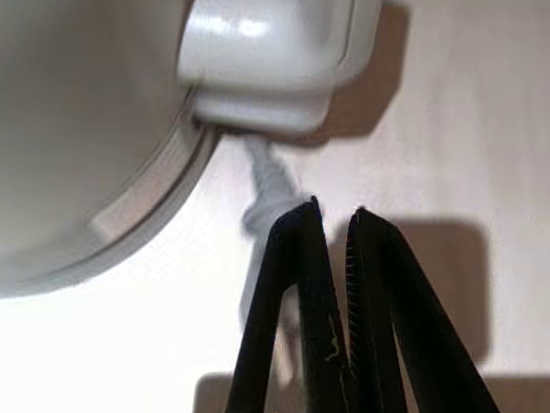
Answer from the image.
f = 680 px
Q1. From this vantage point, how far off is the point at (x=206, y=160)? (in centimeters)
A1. 23 centimeters

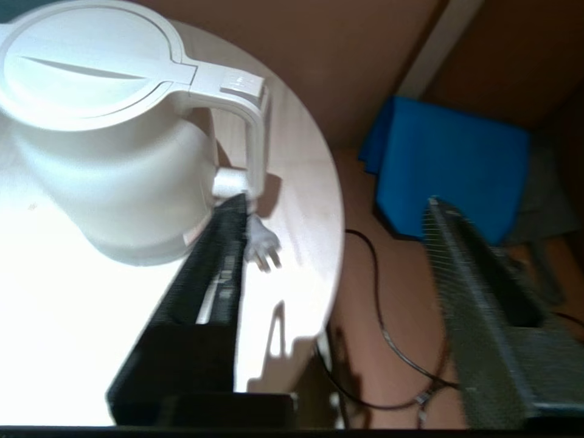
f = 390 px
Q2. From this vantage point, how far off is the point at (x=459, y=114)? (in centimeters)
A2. 69 centimeters

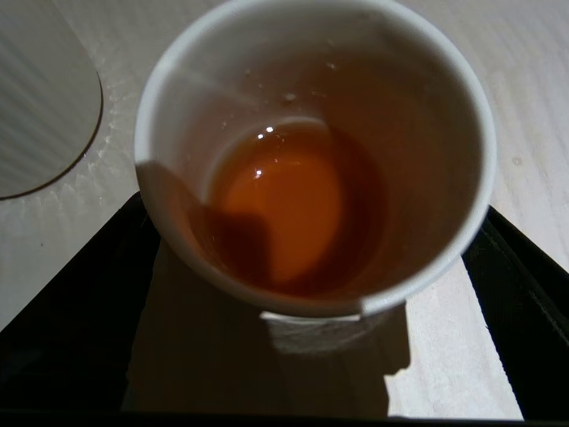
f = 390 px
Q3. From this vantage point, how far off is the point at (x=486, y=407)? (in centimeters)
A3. 17 centimeters

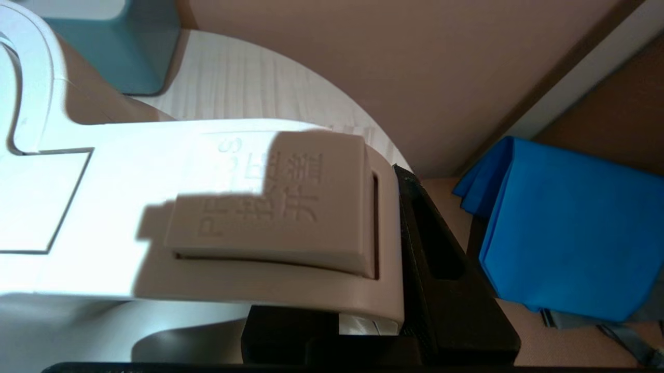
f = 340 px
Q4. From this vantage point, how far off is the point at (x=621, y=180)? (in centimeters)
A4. 51 centimeters

